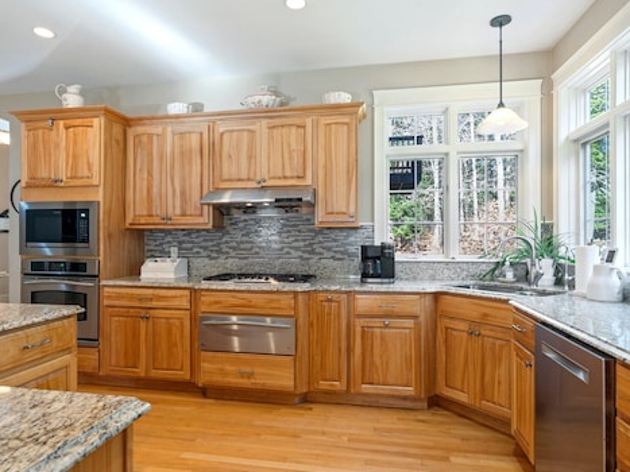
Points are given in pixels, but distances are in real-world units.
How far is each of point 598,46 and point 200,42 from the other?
9.07ft

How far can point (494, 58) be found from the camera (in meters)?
3.26

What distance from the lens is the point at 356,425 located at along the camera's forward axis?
258 cm

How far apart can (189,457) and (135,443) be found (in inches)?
15.9

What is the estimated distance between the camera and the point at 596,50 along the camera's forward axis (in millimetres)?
2468

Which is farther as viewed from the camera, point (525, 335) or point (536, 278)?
point (536, 278)

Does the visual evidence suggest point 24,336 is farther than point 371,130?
No

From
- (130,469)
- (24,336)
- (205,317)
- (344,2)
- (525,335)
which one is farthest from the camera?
(205,317)

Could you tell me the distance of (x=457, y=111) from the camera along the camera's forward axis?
11.0 ft

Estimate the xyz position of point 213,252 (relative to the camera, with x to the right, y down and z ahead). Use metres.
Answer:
(-0.96, 0.16, 3.69)

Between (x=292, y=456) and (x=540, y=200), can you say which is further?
(x=540, y=200)

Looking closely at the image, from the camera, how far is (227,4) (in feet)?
8.42

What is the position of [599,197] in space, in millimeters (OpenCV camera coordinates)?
(2007, -269, 2746)

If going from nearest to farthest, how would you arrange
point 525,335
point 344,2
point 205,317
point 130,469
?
point 130,469, point 525,335, point 344,2, point 205,317

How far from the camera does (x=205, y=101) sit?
3738 millimetres

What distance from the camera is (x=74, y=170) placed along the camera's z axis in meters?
3.36

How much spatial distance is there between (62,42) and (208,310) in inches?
93.2

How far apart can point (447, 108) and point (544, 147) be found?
847 mm

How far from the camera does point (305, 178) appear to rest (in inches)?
127

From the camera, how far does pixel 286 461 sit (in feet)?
7.06

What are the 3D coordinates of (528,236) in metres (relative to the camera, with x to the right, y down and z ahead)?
(1.75, 0.01, 3.20)

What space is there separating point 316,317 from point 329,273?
636mm

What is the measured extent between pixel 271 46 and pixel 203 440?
9.50ft
